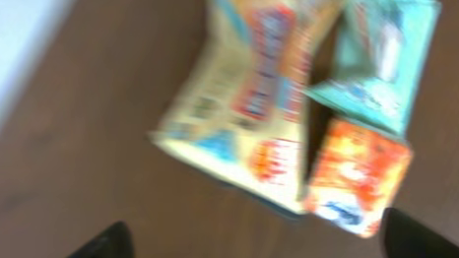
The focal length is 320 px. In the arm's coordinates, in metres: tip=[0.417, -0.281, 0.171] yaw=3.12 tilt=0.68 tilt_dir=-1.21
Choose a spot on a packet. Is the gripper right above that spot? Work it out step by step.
Packet: pixel (391, 13)
Spot straight below the gripper: (308, 211)
Error right in the picture ≈ 0.066 m
Error up in the picture ≈ 0.144 m
Picture right, in the arm's axes = (cos(yaw), sin(yaw)) = (cos(3.12), sin(3.12)) = (-1.000, 0.022)
Picture up, in the arm's axes = (-sin(yaw), cos(yaw)) = (-0.022, -1.000)
Move = error right × picture right + error up × picture up = 0.066 × (-1.000, 0.022) + 0.144 × (-0.022, -1.000) = (-0.069, -0.143) m
Target = tip + move = (0.417, -0.281) + (-0.069, -0.143) = (0.348, -0.424) m
Distance to move = √((-0.069)² + (-0.143)²) = 0.159 m
Lined up (within 0.02 m)? 0.159 ≥ 0.02, so no
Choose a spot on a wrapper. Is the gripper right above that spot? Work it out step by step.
Wrapper: pixel (233, 128)
Spot straight below the gripper: (308, 211)
Error right in the picture ≈ -0.052 m
Error up in the picture ≈ 0.062 m
Picture right, in the arm's axes = (cos(yaw), sin(yaw)) = (cos(3.12), sin(3.12)) = (-1.000, 0.022)
Picture up, in the arm's axes = (-sin(yaw), cos(yaw)) = (-0.022, -1.000)
Move = error right × picture right + error up × picture up = -0.052 × (-1.000, 0.022) + 0.062 × (-0.022, -1.000) = (0.051, -0.063) m
Target = tip + move = (0.417, -0.281) + (0.051, -0.063) = (0.468, -0.344) m
Distance to move = √(0.051² + (-0.063)²) = 0.081 m
Lined up (within 0.02 m)? 0.081 ≥ 0.02, so no
